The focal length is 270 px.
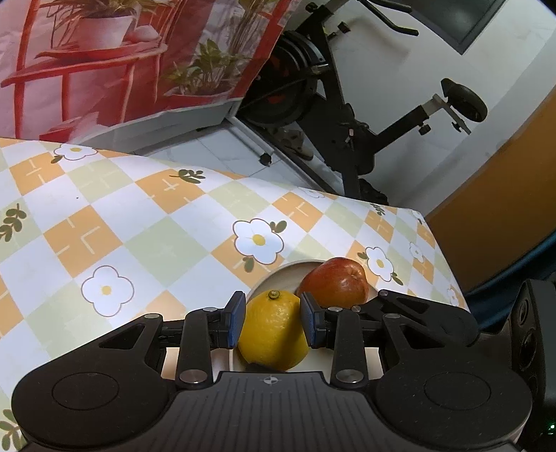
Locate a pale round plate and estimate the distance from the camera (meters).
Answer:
[277, 274], 0.225 meters

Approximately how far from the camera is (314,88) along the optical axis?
40.59 inches

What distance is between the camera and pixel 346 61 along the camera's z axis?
112.7cm

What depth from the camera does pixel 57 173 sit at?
197 mm

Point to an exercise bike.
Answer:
[348, 113]

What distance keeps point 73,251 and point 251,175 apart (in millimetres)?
971

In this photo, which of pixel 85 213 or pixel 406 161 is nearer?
pixel 85 213

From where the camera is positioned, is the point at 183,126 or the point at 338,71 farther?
the point at 338,71

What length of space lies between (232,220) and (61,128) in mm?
587

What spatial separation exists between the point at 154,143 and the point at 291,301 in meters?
0.927

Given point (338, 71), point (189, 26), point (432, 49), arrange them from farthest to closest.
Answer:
point (338, 71) → point (432, 49) → point (189, 26)

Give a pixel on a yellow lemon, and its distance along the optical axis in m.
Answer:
(273, 333), 0.149 m

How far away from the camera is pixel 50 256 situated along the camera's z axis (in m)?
0.155

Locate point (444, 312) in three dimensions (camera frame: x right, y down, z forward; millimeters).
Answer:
(122, 61, 159)

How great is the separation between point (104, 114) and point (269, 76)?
2.466 feet

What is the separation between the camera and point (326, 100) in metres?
1.031

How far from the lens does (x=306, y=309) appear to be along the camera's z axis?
0.130m

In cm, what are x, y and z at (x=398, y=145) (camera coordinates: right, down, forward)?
(61.3, -41.4, 121.8)

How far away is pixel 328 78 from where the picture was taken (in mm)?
980

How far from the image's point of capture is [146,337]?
76mm

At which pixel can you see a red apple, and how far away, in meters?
(335, 284), 0.207 meters
